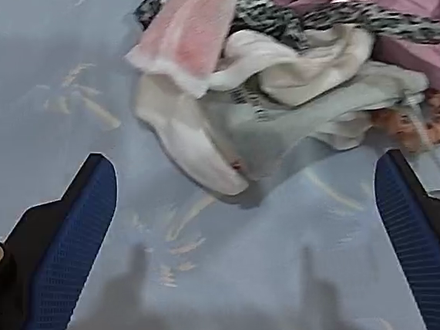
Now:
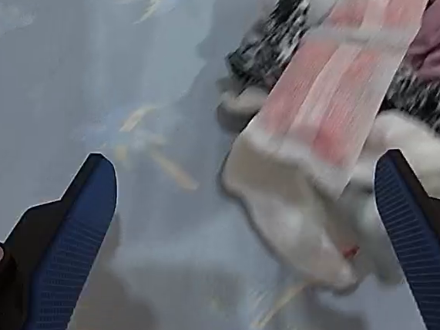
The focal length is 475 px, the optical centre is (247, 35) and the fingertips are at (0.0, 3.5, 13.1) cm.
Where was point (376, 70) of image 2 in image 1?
out of view
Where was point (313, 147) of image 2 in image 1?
[176, 61]
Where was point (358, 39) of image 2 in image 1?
out of view
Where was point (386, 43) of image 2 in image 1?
out of view
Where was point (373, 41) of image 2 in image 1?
out of view
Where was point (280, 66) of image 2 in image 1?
[162, 10]
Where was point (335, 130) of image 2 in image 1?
[191, 46]
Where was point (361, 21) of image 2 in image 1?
out of view
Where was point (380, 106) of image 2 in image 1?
[231, 24]
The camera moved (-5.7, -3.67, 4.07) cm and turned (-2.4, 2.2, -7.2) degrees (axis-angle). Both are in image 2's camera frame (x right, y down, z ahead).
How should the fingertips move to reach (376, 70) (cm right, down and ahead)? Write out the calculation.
Same point in image 1: out of view, so can't triangulate
Depth by eye ≈ 15.5 cm
Right of the camera = (x − centre x) × depth ÷ focal length = (376 − 247) × 15.5 ÷ 475 = 4.2 cm
Down from the camera = (y − centre y) × depth ÷ focal length = (70 − 35) × 15.5 ÷ 475 = 1.1 cm
Offset = (right, down, depth) − fingertips = (4.2, 1.1, 15.5) − (0.0, 3.5, 13.1) = (4.2, -2.4, 2.4) cm
Is that point where the fingertips would close? no
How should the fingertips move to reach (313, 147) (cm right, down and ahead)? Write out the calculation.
Same point in image 1: (176, 61)
Lens distortion: small
With the camera's turn undone = (176, 61) rotated by (2.4, -2.2, 7.2) degrees = (156, 31)
Parallax in x = 156 − 313 = -157 px
Pixels from centre = 156 − 247 = -91 px
Depth = (focal length × move right − pixels from centre × move ahead) ÷ parallax = (475 × (-5.7) − (-91) × 4.07) ÷ (-157) = (-2707.5 − (-370.37)) ÷ (-157) = -2337.13 ÷ (-157) = 14.9 cm
Right of the camera = (x − centre x) × depth ÷ focal length = (313 − 247) × 14.9 ÷ 475 = 2.1 cm
Down from the camera = (y − centre y) × depth ÷ focal length = (147 − 35) × 14.9 ÷ 475 = 3.5 cm
Offset = (right, down, depth) − fingertips = (2.1, 3.5, 14.9) − (0.0, 3.5, 13.1) = (2.1, 0.0, 1.8) cm
Is that point where the fingertips would close? no
